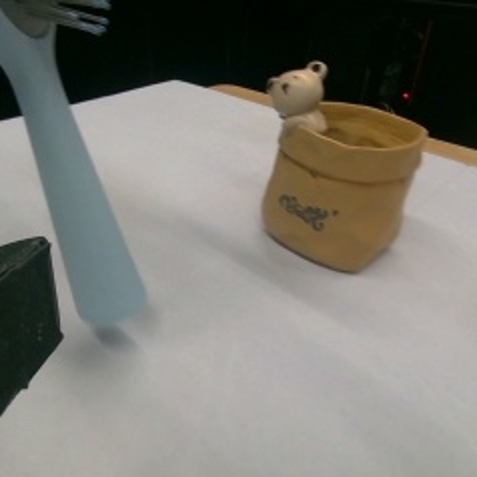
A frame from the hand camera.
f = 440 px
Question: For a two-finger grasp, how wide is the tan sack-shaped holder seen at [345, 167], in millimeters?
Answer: approx. 73 mm

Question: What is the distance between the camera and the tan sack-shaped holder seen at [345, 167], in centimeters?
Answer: approx. 21.9 cm

